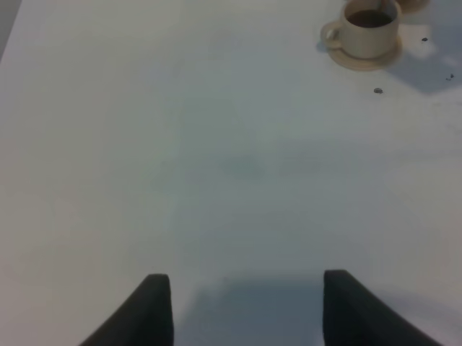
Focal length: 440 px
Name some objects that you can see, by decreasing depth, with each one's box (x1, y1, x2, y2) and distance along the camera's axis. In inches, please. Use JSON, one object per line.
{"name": "beige saucer", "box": [328, 36, 402, 71], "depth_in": 16.6}
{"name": "beige cup", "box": [321, 0, 401, 59], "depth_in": 15.7}

